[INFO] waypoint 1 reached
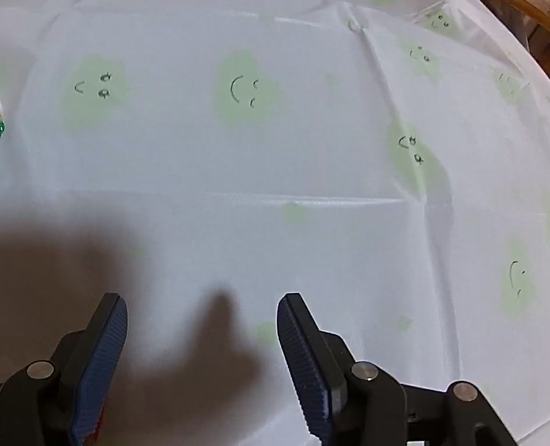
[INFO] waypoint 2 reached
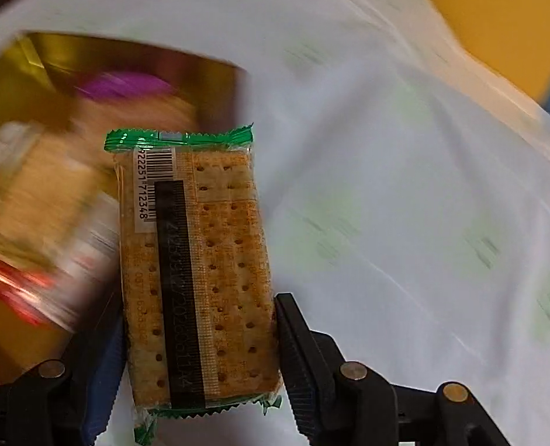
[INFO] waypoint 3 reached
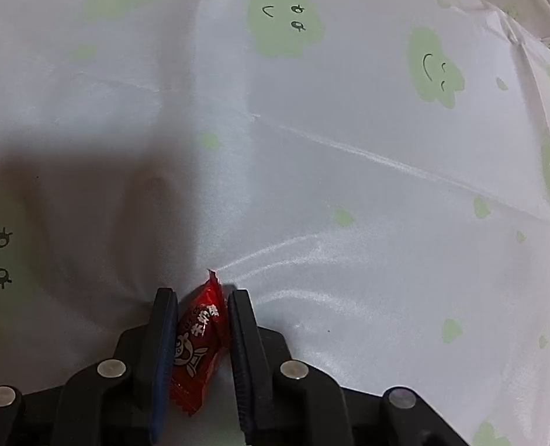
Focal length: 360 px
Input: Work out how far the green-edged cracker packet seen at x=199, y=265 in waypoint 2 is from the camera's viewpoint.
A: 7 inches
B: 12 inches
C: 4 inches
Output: C
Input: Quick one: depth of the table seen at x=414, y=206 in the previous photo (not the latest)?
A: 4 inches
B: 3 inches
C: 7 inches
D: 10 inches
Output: D
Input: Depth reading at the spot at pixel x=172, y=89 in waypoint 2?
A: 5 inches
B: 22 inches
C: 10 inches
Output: C
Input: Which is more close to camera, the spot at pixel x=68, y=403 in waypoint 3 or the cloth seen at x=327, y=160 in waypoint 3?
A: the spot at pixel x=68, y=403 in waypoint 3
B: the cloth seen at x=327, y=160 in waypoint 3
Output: A
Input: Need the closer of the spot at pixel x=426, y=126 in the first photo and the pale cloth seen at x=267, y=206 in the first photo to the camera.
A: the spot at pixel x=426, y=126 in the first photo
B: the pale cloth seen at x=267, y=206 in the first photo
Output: B
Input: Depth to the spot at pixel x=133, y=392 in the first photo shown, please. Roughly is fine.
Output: 5 inches
